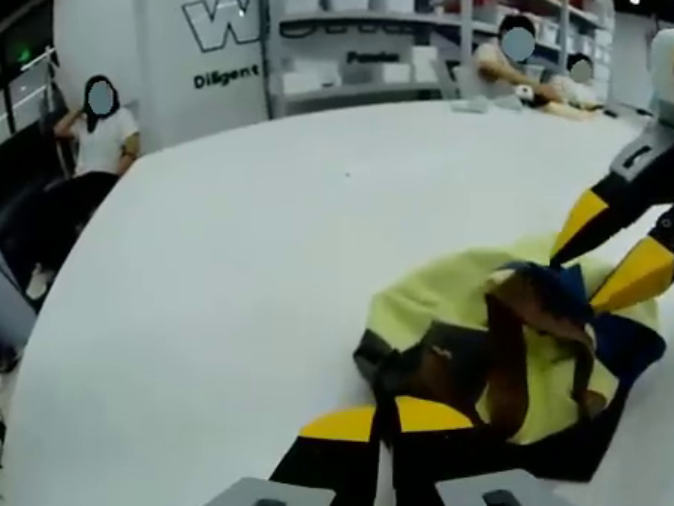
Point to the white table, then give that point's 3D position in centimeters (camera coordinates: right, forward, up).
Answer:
(220, 271), at (-11.8, 30.9, -1.9)

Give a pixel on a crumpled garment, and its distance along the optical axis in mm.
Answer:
(453, 304), 229 mm

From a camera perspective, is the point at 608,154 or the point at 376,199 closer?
the point at 376,199

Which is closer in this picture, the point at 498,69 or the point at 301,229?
the point at 301,229

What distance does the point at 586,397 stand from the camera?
0.117 metres

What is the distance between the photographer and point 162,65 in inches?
73.52

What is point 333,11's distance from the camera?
5.381 feet

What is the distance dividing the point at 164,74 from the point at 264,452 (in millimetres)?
2652

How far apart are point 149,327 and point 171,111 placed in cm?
245.7

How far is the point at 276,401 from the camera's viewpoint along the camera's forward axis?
18.8cm

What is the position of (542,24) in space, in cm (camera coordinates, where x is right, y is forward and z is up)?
(197.0, 207.1, 234.0)

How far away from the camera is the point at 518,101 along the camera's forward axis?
3.123 feet

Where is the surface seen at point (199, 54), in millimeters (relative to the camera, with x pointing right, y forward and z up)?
(-1113, 1957, 1515)

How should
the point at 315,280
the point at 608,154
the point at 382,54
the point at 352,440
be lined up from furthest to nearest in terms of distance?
1. the point at 382,54
2. the point at 608,154
3. the point at 315,280
4. the point at 352,440

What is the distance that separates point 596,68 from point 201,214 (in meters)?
4.925

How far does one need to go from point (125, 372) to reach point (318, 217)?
268 millimetres

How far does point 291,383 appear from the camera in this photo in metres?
0.198

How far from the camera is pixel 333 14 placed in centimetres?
161.5

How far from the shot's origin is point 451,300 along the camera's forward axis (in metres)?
0.231
